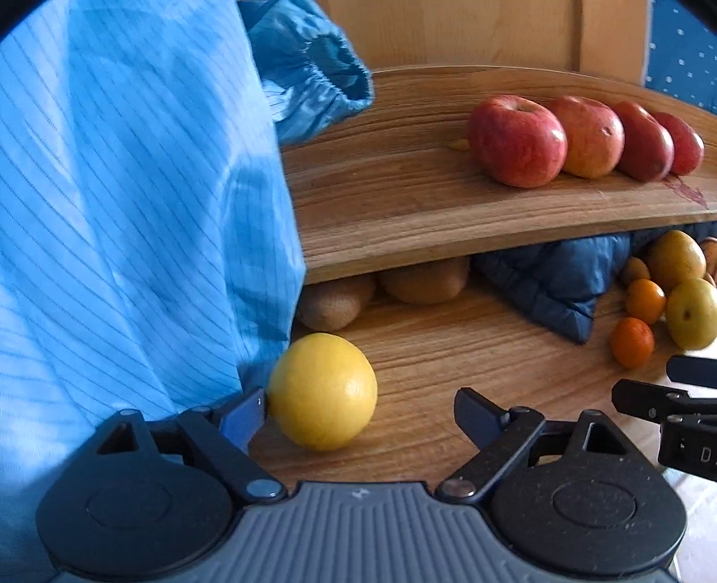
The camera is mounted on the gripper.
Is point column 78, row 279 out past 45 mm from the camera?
Yes
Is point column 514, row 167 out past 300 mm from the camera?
No
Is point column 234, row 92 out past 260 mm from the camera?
No
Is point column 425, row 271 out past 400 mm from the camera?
No
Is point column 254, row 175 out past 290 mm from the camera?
No
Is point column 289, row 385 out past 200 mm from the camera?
No
